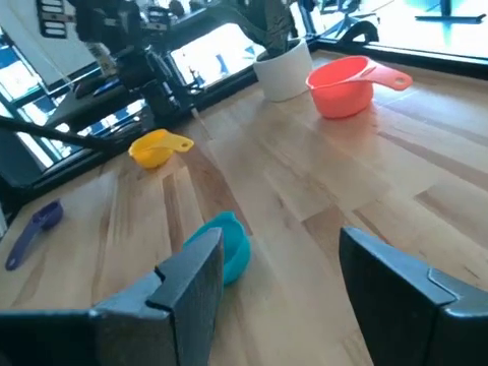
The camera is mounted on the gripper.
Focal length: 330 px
Would a person facing the camera see the red measuring cup seen at [344, 102] to the right of the yellow plastic measuring cup seen at [151, 148]?
no
To push the yellow plastic measuring cup seen at [151, 148] closer to the red measuring cup seen at [344, 102], which way in the camera image should the gripper shove it, left or right?
right
